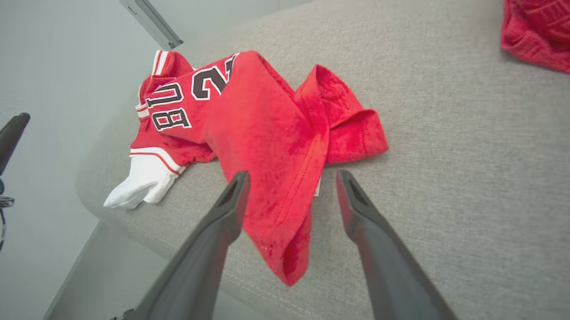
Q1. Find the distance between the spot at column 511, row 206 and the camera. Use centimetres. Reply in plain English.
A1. It's about 14 cm away.

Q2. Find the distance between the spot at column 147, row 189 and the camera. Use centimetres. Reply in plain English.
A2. It's about 31 cm away.

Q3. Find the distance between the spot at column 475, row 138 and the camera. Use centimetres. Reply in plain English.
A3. It's about 17 cm away.

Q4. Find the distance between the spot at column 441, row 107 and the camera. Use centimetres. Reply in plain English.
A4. It's about 19 cm away.

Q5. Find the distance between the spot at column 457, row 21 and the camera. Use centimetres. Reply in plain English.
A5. It's about 23 cm away.

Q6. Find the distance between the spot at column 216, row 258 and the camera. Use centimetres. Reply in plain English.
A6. It's about 7 cm away.

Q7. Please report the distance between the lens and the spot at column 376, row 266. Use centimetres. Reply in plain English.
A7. The depth is 7 cm.

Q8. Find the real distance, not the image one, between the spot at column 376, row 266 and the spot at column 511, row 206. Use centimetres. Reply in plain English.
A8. It comes to 14 cm.

